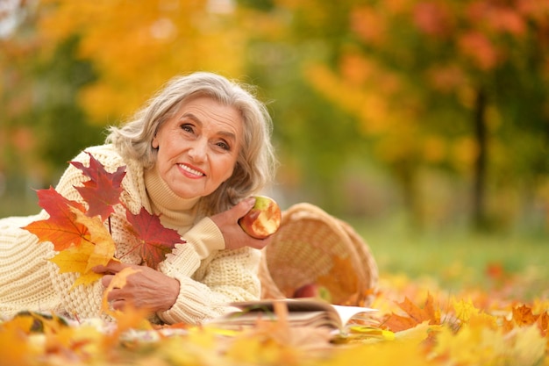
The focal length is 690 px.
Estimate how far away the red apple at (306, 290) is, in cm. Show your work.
Opposite edges: (293, 295), (318, 293)
Real size ≈ 13.9 cm
Size in the image = √((318 − 293)² + (295 − 293)²) = 25 px
Distance from the camera = focal length × real size / size in the image = 690 × 13.9 / 25 = 383.6 cm
